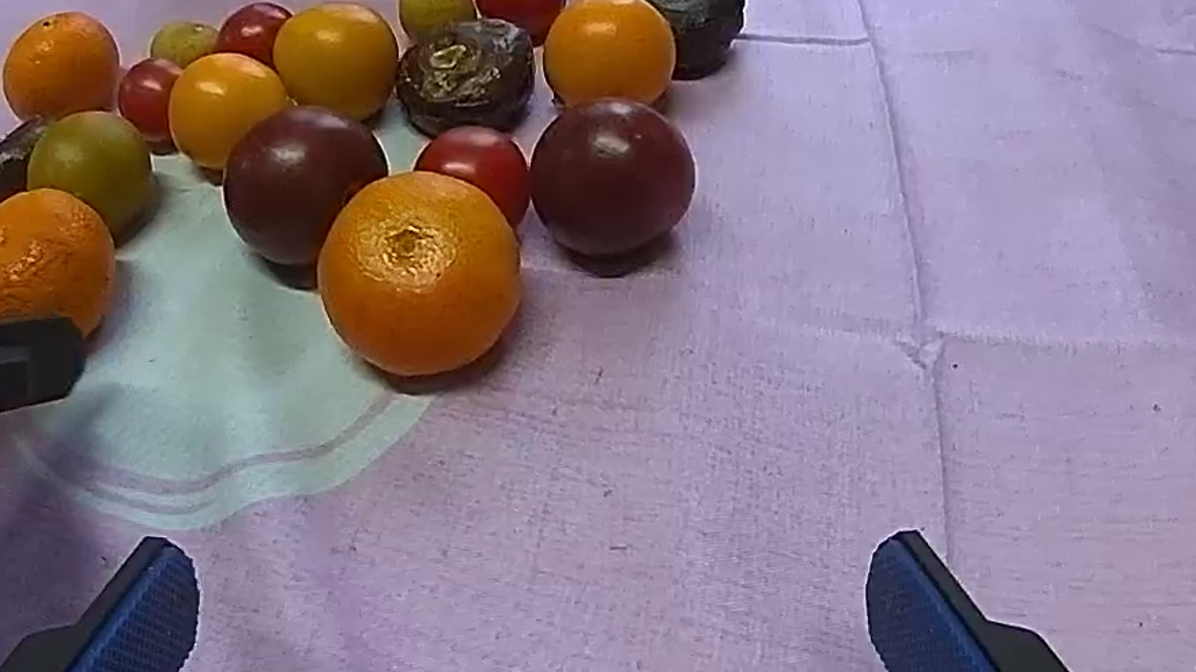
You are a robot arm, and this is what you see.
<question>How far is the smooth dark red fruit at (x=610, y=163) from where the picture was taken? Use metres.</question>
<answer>That's 0.185m.</answer>
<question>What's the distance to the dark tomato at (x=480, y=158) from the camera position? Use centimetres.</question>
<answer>Roughly 20.0cm.</answer>
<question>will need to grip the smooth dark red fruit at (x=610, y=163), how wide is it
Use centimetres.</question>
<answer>Approximately 3.8cm.</answer>
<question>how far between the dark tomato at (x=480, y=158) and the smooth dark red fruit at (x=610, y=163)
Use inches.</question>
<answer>About 1.3in, straight-line.</answer>
